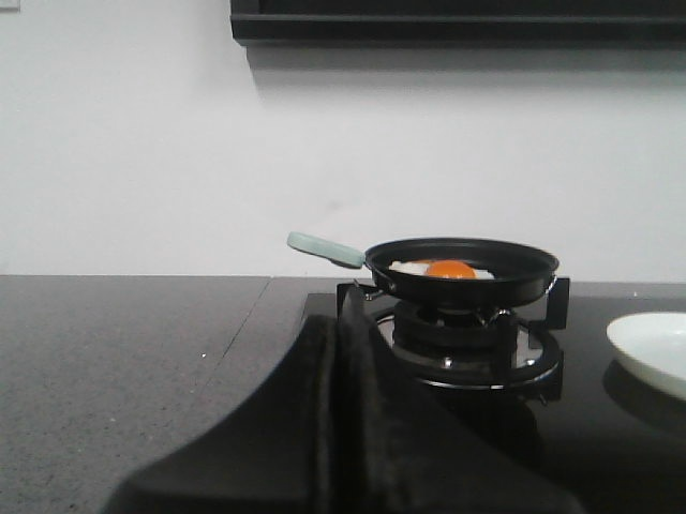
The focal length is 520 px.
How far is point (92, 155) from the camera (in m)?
0.72
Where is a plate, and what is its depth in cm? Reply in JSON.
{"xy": [649, 339], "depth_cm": 47.3}
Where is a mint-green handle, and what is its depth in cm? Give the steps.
Pixel: (344, 256)
Edges: (289, 237), (364, 263)
Size in pixels = √((364 − 289)² + (263 − 237)²) = 79 px
Real size ≈ 6.3 cm
Depth = focal length × real size / size in pixels = 520 × 6.3 / 79 = 41.5 cm
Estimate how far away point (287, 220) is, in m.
0.74
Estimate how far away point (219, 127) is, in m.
0.71
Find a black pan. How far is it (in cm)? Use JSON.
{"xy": [496, 256], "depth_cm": 51.9}
